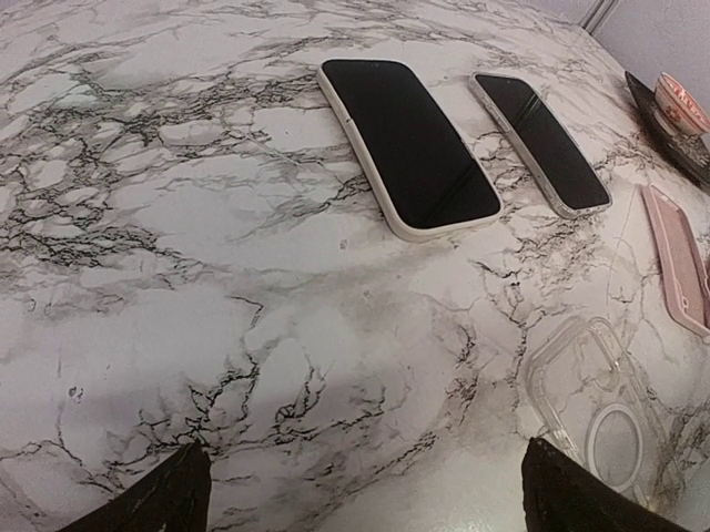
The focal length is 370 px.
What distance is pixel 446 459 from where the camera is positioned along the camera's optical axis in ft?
0.488

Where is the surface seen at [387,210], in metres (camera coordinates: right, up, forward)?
(0.013, 0.033, 0.190)

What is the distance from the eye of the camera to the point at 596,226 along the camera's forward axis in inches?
9.77

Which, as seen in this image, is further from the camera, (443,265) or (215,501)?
(443,265)

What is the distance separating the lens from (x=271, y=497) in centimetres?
12.6

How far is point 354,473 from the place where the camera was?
13.8cm

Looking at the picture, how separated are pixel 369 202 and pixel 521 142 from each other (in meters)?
0.139

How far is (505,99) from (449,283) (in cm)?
18.7

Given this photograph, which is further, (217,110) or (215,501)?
(217,110)

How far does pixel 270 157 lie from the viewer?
0.199 meters

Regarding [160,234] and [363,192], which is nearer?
[160,234]

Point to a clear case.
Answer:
(599, 411)

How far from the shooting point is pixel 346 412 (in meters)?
0.149

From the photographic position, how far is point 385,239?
193mm

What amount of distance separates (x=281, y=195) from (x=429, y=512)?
6.62 inches

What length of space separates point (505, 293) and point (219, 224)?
15.5 centimetres

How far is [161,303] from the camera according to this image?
5.88 inches

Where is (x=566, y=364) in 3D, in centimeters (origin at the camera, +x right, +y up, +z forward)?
(11.5, -5.1, 18.6)
